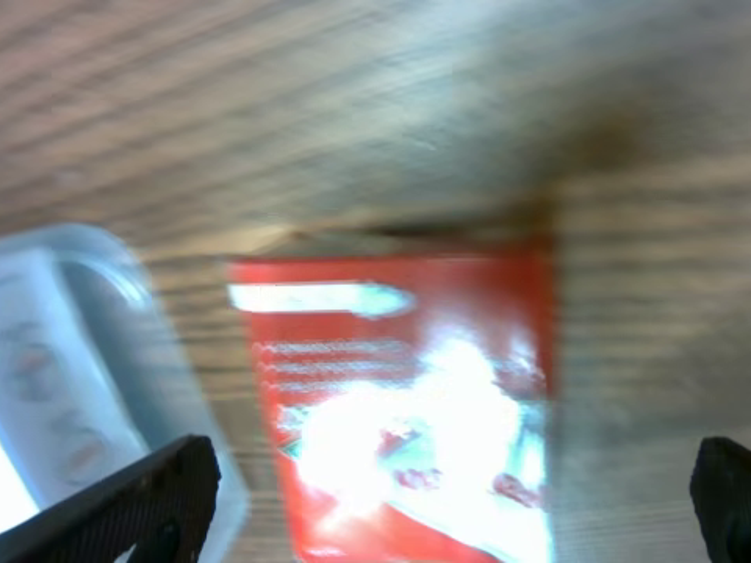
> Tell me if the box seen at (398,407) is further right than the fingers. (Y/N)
N
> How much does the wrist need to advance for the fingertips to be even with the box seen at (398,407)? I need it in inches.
About 0.9 in, forward only.
